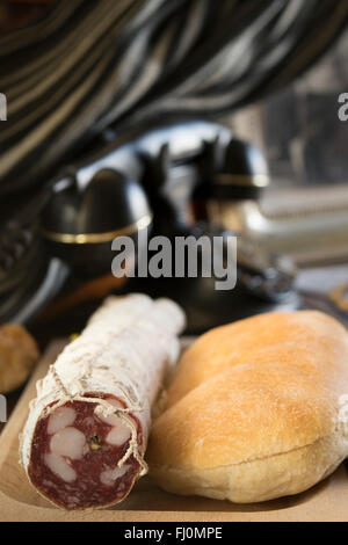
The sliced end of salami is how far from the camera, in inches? 22.0 inches.
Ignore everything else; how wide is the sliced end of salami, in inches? 2.4 inches.
